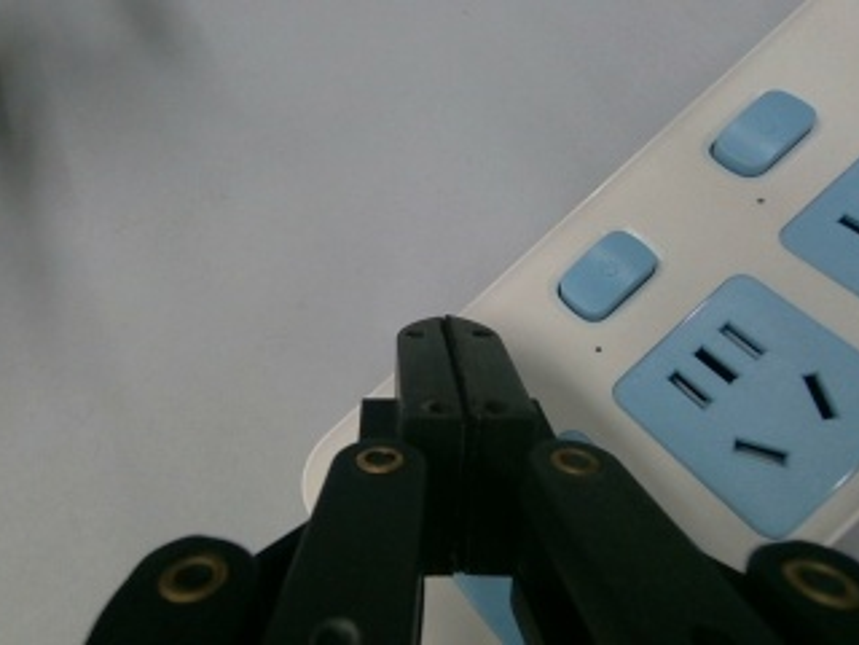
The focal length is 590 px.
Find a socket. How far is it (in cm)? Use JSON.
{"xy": [758, 396], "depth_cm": 9.8}
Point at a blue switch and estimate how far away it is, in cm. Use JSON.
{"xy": [774, 124], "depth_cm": 11.3}
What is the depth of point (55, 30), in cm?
25.2
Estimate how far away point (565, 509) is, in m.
0.06
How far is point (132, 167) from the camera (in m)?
0.21
